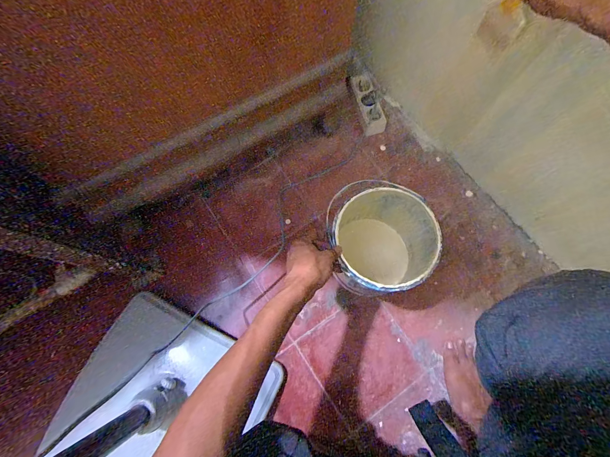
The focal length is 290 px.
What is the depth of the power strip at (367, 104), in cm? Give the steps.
Edge pixels: (358, 74), (378, 134)
Actual span ≈ 15.4 cm
Span in the image = √((378 − 358)² + (134 − 74)²) = 63 px
Distance from the camera = focal length × actual span / span in the image = 290 × 15.4 / 63 = 70.9 cm
